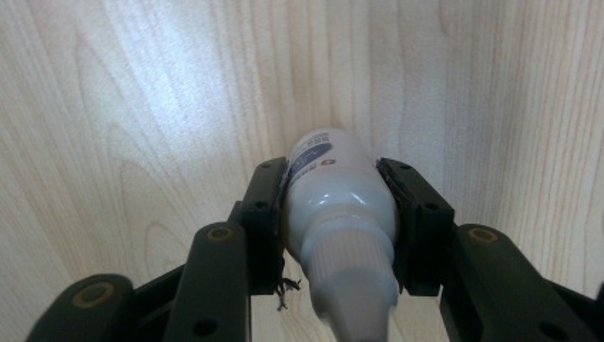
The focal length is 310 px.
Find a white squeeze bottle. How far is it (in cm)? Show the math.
Location: (341, 205)
Opposite edges: (284, 236), (395, 234)
Apparent size = sqrt((395 - 284)**2 + (236 - 234)**2) = 111 px
Actual size ~ 2.9 cm
Distance from the camera = focal length * actual size / apparent size = 310 * 2.9 / 111 = 8.1 cm
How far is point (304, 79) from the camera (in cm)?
11.7
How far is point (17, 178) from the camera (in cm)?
12.4
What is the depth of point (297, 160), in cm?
9.4
